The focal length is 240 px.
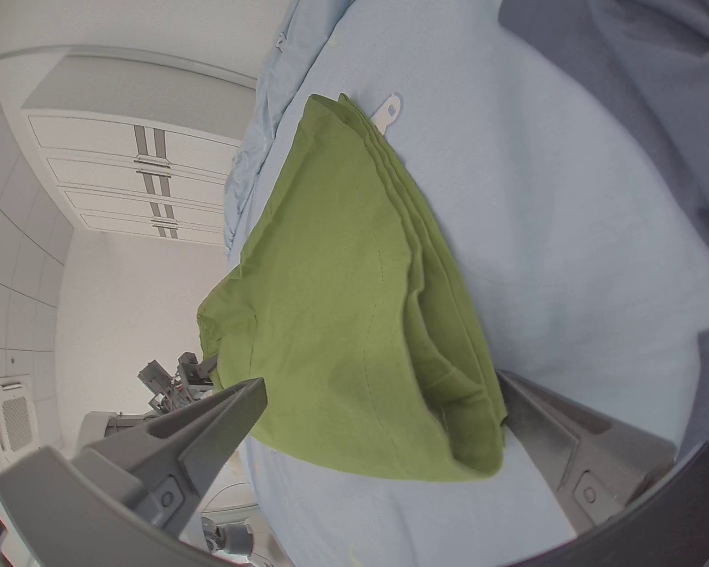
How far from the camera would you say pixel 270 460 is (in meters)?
0.331

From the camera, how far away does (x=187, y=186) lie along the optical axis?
1.387 meters

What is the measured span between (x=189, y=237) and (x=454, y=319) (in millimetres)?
2693

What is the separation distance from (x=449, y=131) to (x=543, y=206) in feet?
0.198

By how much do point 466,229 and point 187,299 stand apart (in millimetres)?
2974

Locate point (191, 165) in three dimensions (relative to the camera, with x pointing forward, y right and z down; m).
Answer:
(1.212, -1.029, -0.709)

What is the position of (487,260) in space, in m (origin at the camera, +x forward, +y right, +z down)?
(0.080, 0.049, -0.008)

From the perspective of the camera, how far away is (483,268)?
8.2 centimetres

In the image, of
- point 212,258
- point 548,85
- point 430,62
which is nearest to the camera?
point 548,85

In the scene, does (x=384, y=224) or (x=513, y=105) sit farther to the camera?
(x=384, y=224)

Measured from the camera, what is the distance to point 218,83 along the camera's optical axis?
3.512 ft

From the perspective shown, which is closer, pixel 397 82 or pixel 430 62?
pixel 430 62

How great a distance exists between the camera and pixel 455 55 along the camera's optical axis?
0.287 feet

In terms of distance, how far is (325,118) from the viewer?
15.6 centimetres

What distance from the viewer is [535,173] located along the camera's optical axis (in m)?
0.064

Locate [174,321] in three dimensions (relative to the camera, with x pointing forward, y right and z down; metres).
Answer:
(2.333, -2.030, 0.452)

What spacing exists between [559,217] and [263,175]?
61.9 centimetres

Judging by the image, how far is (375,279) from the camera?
0.118 m

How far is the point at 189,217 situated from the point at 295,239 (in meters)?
2.131

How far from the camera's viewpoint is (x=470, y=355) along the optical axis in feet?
0.250

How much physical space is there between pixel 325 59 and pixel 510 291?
1.353 feet

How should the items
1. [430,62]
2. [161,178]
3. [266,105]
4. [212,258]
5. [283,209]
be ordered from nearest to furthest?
[430,62] → [283,209] → [266,105] → [161,178] → [212,258]

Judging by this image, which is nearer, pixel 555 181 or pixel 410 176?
pixel 555 181
